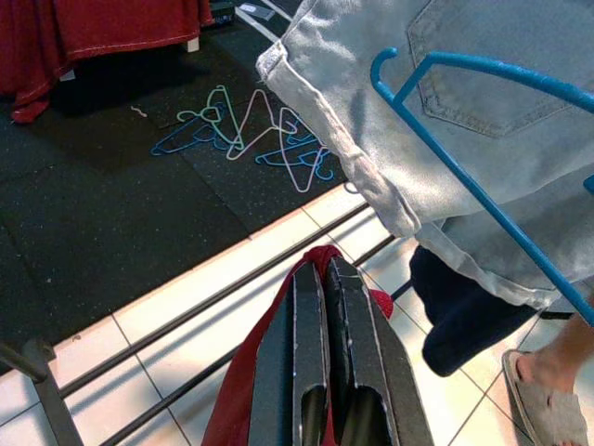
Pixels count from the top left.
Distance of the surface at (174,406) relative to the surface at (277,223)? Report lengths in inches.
Roughly 20.3 inches.
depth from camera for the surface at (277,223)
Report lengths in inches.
Roughly 41.7 inches.
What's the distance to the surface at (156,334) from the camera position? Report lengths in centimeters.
Roughly 68.2 centimeters.
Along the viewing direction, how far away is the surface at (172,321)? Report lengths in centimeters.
Roughly 69.8 centimeters.
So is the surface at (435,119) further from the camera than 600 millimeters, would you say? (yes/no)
No.
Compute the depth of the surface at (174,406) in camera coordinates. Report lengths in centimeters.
Roughly 72.8 centimeters.
